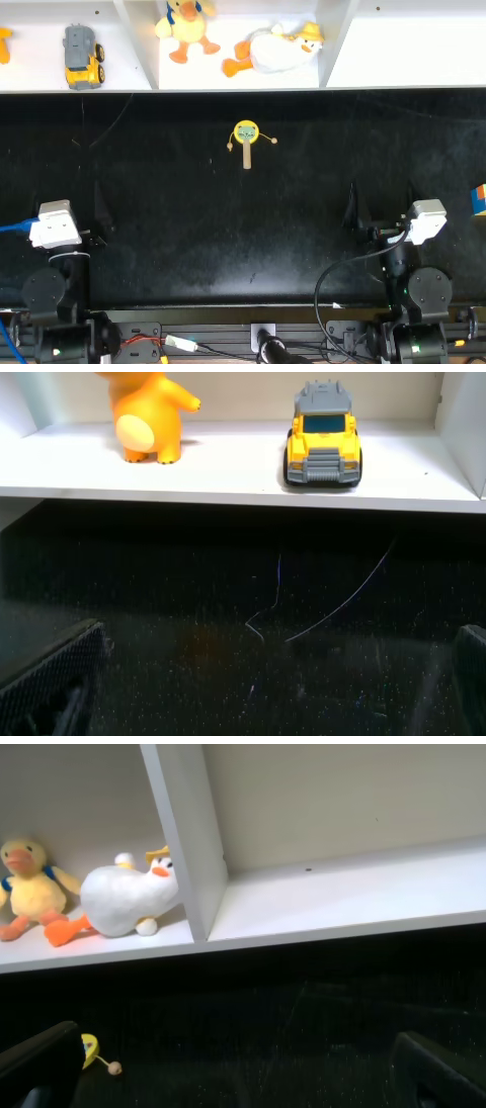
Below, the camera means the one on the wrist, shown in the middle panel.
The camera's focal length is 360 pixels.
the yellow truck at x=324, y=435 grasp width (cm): 5
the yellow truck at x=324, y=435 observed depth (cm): 27
